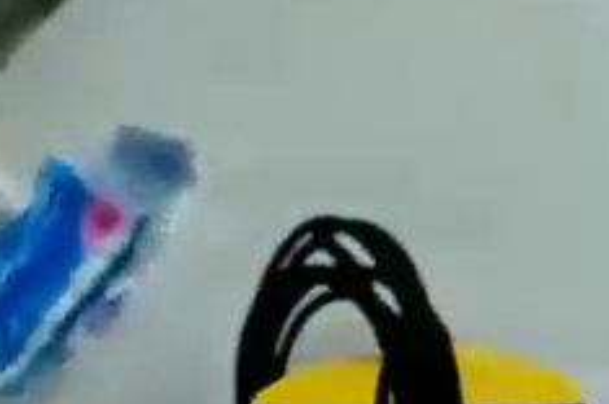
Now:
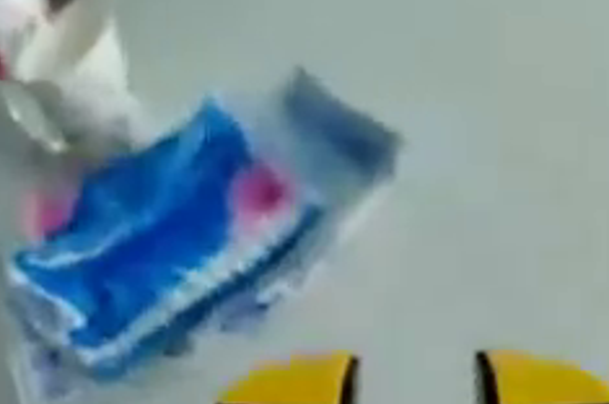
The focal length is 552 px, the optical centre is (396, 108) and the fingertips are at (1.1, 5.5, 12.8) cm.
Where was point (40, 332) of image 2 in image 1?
out of view
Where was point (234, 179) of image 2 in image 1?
[81, 215]
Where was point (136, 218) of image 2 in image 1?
[13, 261]
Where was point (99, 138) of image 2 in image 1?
out of view
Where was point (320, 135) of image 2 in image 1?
[141, 165]
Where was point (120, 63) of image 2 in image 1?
out of view
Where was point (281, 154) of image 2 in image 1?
[111, 186]
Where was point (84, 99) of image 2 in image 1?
out of view
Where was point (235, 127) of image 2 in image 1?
[72, 172]
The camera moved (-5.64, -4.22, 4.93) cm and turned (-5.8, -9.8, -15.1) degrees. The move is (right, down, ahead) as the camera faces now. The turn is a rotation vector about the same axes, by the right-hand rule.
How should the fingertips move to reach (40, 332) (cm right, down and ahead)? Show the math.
Same point in image 1: out of view, so can't triangulate
Depth by eye ≈ 18.2 cm
Right of the camera ≈ -15.0 cm
Down from the camera ≈ 9.5 cm
Offset = (right, down, depth) - fingertips = (-15.0, 9.5, 18.2) - (1.1, 5.5, 12.8) = (-16.1, 4.0, 5.4) cm
Between the fingers? no
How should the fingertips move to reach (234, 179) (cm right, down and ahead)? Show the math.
Same point in image 1: (81, 215)
Lens distortion: large, but it mostly cancels out here
Without the rotation = (81, 215) rotated by (5.8, 9.8, 15.1) degrees = (189, 86)
Disparity in y = 86 - 179 = -93 px
Pixels from centre = 86 - 108 = -22 px
Depth = (focal length * move down - pixels from centre * move ahead) / disparity = (552 * (-4.22) - (-22) * 4.93) / (-93) = (-2329.44 - (-108.46)) / (-93) = -2220.98 / (-93) = 23.9 cm
Right of the camera ≈ -7.3 cm
Down from the camera ≈ 3.2 cm
Offset = (right, down, depth) - fingertips = (-7.3, 3.2, 23.9) - (1.1, 5.5, 12.8) = (-8.4, -2.3, 11.1) cm
Between the fingers? no
